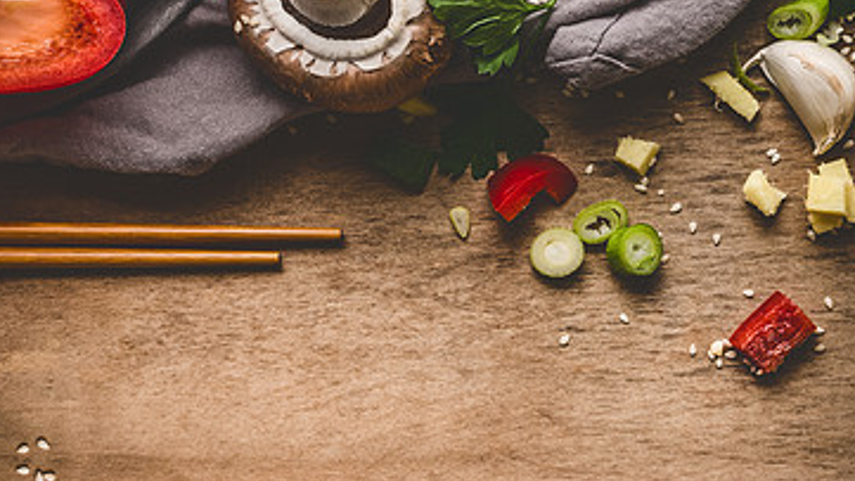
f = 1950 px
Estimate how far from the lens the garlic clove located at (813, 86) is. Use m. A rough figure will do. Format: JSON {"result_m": 0.55}
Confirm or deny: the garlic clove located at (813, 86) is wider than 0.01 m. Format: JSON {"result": true}
